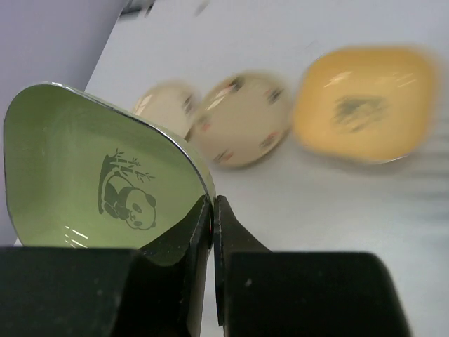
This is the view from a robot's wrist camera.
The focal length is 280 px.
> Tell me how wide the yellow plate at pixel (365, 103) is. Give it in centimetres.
14.2 centimetres
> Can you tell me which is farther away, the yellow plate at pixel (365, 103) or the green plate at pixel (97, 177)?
the yellow plate
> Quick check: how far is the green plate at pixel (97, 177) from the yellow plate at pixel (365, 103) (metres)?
0.295 metres
